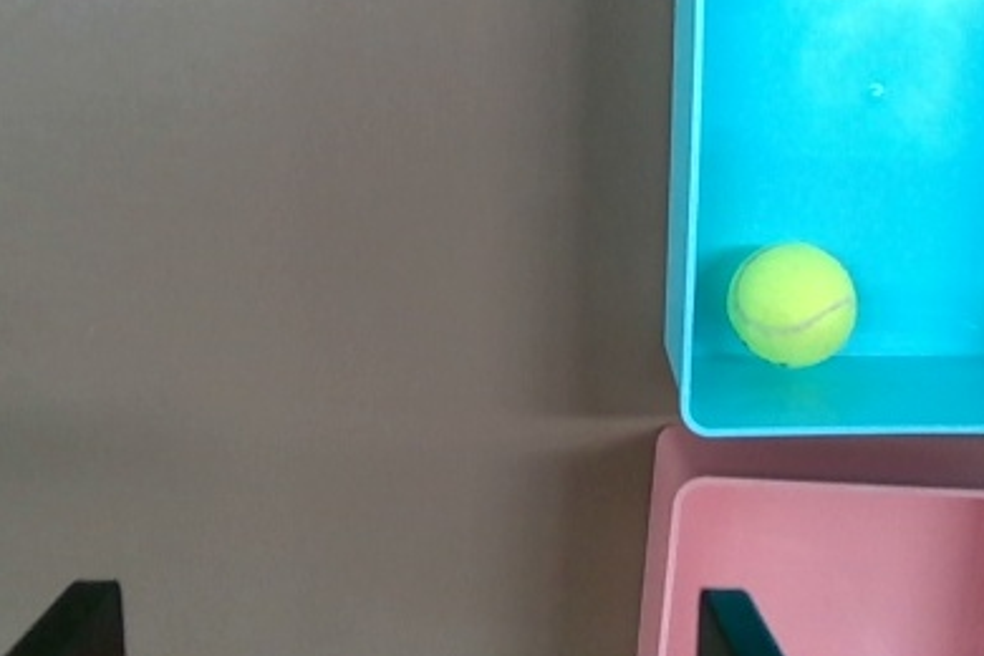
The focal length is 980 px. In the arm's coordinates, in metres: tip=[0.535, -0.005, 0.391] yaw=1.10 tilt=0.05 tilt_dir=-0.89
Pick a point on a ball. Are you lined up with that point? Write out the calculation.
Ball: at (793, 306)
Spot straight below the gripper: (470, 248)
Offset right in the image ≈ 0.160 m
Offset up in the image ≈ -0.019 m
Image right, in the arm's axes = (cos(yaw), sin(yaw)) = (cos(1.10), sin(1.10)) = (0.454, 0.891)
Image up, in the arm's axes = (-sin(yaw), cos(yaw)) = (-0.891, 0.454)
Move = offset right * image right + offset up * image up = 0.160 * (0.454, 0.891) + (-0.019) * (-0.891, 0.454) = (0.090, 0.134) m
New position = tip + move = (0.535, -0.005) + (0.090, 0.134) = (0.625, 0.129) m
Distance to move = sqrt(0.090^2 + 0.134^2) = 0.161 m
Lined up (within 0.02 m)? 0.161 >= 0.02, so no
